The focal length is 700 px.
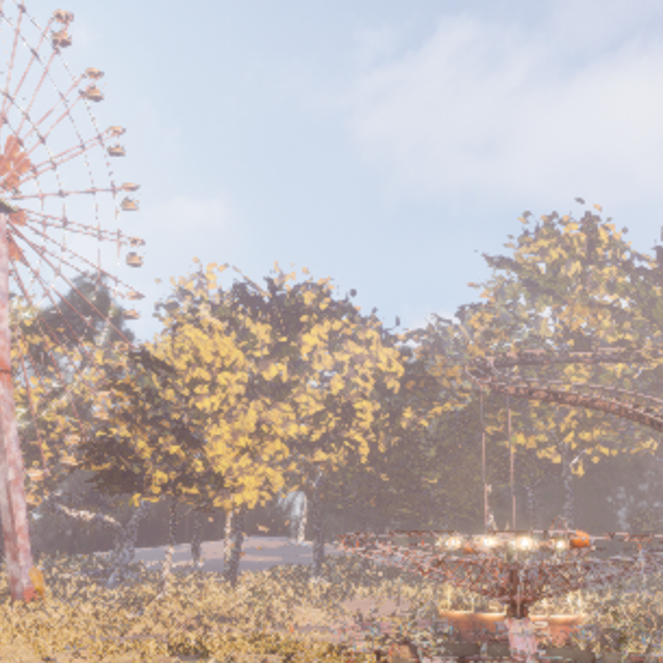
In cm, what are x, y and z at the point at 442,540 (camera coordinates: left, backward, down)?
(-633, -3923, 1181)

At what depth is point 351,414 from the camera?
65.9 meters

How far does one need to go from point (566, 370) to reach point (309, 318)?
28653 millimetres

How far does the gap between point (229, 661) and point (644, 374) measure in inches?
2006

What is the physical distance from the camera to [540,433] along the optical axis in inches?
3095

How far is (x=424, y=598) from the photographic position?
55.0m

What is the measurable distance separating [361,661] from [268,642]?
420 inches

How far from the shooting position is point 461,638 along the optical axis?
36657 millimetres

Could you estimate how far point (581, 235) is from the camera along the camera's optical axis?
77172mm

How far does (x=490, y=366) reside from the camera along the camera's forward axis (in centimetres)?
5690

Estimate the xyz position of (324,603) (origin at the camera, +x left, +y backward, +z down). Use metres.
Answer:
(0.40, -52.94, 20.61)

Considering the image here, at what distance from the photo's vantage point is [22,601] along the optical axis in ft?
154

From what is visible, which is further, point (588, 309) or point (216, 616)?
point (588, 309)

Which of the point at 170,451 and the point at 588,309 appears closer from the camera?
the point at 170,451

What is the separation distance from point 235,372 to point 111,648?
25989 millimetres

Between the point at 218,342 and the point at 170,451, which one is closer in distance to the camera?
the point at 170,451

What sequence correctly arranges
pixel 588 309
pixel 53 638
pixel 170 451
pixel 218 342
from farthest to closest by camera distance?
1. pixel 588 309
2. pixel 218 342
3. pixel 170 451
4. pixel 53 638

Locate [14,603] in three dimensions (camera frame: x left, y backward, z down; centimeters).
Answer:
(2098, -4706, 1807)

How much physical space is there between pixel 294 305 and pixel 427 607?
28.4 m

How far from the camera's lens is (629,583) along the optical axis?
6335cm

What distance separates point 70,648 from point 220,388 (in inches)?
917

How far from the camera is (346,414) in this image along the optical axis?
218ft

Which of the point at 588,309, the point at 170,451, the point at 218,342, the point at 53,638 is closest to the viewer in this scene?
the point at 53,638
